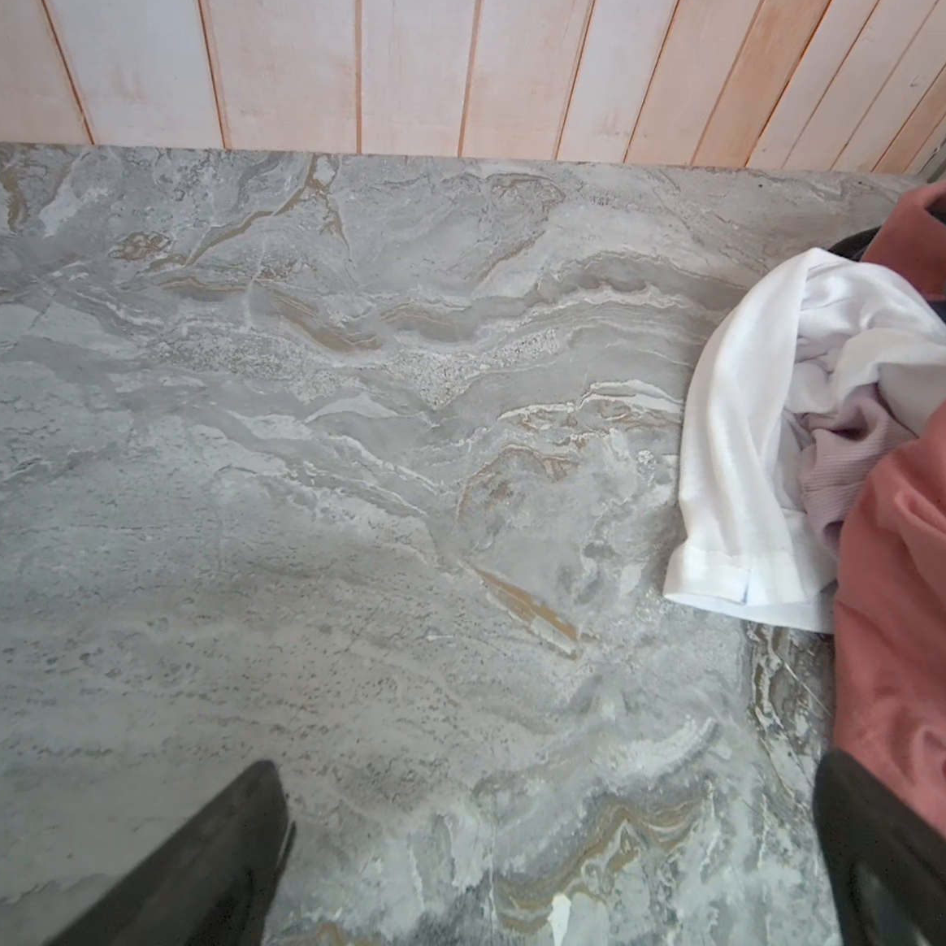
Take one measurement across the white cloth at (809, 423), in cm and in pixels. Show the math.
Real span ≈ 18.6 cm
Edges: (690, 605), (904, 281)
Span in the image = √((904 − 690)² + (605 − 281)²) = 388 px
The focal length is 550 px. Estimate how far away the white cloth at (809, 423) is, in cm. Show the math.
Depth = focal length × real span ÷ span in the image = 550 × 18.6 ÷ 388 = 26.4 cm
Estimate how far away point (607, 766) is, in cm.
19.9
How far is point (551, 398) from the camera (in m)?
0.276
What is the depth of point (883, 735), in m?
0.219
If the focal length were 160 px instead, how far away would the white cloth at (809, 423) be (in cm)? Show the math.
Depth = focal length × real span ÷ span in the image = 160 × 18.6 ÷ 388 = 7.7 cm
